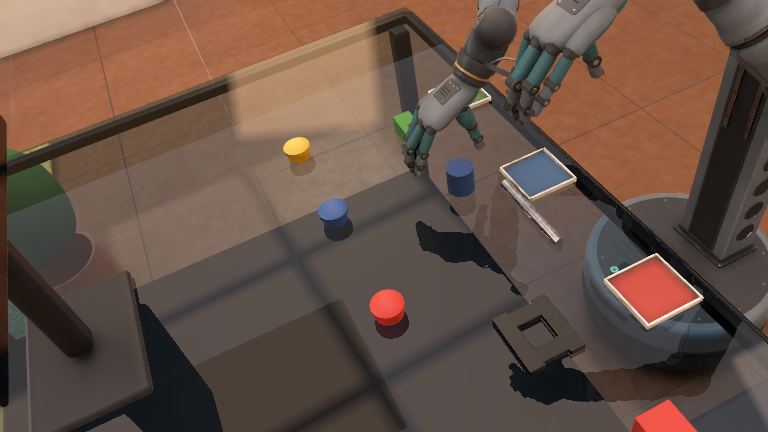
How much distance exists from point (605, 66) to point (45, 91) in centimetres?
255.6

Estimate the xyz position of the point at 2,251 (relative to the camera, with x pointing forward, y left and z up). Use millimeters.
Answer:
(757, 463, -43)

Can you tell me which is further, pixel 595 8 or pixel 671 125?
pixel 671 125

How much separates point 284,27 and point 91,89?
37.69 inches

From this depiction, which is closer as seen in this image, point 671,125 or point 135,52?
point 671,125

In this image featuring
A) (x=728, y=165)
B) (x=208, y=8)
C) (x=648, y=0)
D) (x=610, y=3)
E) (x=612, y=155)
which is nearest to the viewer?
(x=610, y=3)

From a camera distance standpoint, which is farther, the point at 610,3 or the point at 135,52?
the point at 135,52

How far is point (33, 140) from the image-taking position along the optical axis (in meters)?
2.72

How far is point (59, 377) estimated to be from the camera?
0.94 metres

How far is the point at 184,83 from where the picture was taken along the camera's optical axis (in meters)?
2.85

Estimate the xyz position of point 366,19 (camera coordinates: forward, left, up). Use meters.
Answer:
(2.986, 0.084, 0.942)

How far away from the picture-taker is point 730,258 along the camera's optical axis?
149.8 cm

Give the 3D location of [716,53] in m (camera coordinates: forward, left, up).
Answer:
(2.401, -1.281, 0.626)

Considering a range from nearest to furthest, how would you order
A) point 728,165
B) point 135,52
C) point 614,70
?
point 728,165 → point 614,70 → point 135,52

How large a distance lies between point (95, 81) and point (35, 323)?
2.42 metres

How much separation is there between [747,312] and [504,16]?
961mm

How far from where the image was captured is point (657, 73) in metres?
2.37

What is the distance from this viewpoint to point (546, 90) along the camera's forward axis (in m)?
0.68

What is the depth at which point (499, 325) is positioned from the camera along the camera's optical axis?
89.5cm

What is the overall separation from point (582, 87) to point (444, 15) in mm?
829

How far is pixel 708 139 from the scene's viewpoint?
4.469ft

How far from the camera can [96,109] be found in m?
2.81

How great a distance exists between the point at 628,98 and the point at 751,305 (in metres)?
1.09
